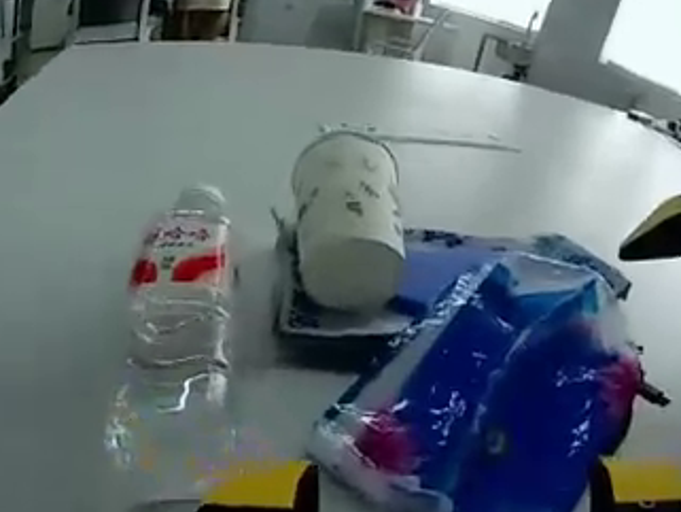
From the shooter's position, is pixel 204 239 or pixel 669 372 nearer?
pixel 204 239

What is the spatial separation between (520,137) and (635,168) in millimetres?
261

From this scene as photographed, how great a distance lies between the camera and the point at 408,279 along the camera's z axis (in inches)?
10.10

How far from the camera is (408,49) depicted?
274.3 cm

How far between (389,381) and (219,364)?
0.07m

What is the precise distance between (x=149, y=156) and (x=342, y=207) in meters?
0.26

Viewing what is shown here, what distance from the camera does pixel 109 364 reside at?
0.645ft

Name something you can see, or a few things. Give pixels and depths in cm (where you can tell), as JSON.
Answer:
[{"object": "blue plastic packet", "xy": [495, 413], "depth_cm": 16.4}, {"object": "white paper cup", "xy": [348, 215], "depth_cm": 21.2}, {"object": "clear water bottle", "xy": [179, 319]}, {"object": "white desk", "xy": [20, 190]}]

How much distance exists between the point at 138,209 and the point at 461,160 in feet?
1.18

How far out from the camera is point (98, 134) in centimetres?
41.5

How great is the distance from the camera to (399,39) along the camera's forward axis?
3.28 meters

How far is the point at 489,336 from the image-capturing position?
18.9cm

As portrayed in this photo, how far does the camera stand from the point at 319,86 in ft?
2.23

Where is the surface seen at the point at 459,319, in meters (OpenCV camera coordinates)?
(0.055, 0.030, 0.201)

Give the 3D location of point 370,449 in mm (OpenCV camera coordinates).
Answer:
(9, 73, 159)

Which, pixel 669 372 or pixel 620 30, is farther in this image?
pixel 620 30

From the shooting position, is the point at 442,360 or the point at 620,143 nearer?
the point at 442,360

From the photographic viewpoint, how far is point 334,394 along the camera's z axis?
0.20 metres
